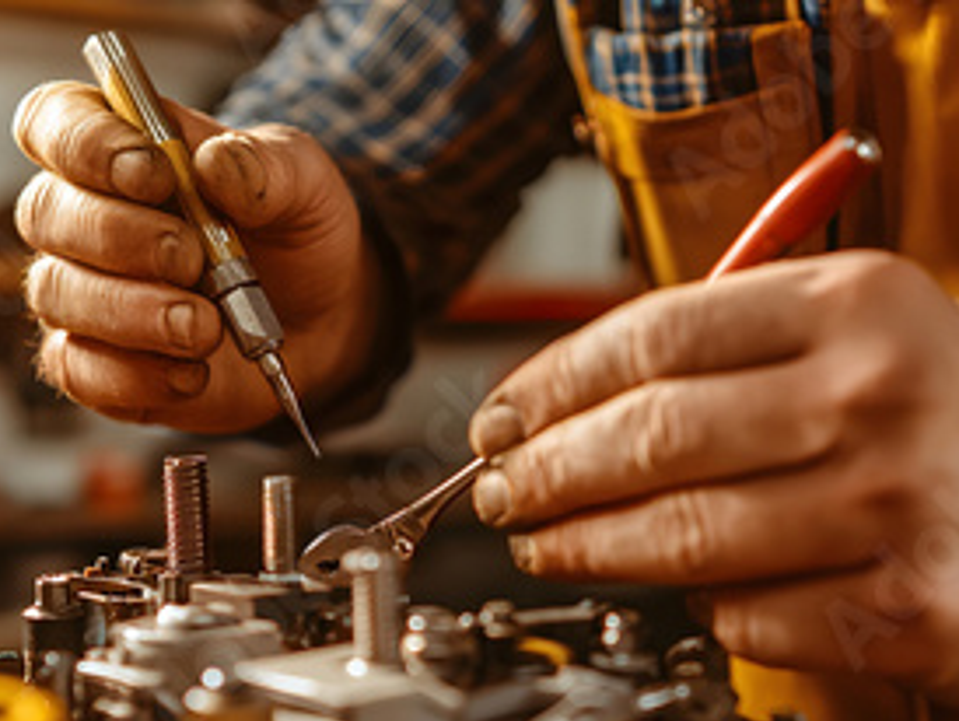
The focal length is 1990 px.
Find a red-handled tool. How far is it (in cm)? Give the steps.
Position in the image: (747, 250)
Edge pixels: (320, 579), (873, 145)
Apparent size = sqrt((873 - 320)^2 + (579 - 145)^2) = 703 px
True size ≈ 20.0 cm
Distance = focal length * true size / apparent size = 1990 * 20.0 / 703 = 56.6 cm
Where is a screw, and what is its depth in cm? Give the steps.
Position in the image: (187, 512)
Edge pixels: (183, 456), (190, 575)
Apparent size = sqrt((190 - 183)^2 + (575 - 456)^2) = 119 px
True size ≈ 3.3 cm
Distance = focal length * true size / apparent size = 1990 * 3.3 / 119 = 55.2 cm
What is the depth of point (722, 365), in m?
0.507
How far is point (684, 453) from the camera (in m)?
0.506
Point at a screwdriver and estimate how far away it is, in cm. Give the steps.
Position in the image: (208, 225)
Edge pixels: (103, 33), (320, 453)
Apparent size = sqrt((320 - 103)^2 + (453 - 33)^2) = 473 px
True size ≈ 15.5 cm
Distance = focal length * true size / apparent size = 1990 * 15.5 / 473 = 65.2 cm
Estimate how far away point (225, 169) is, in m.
0.646
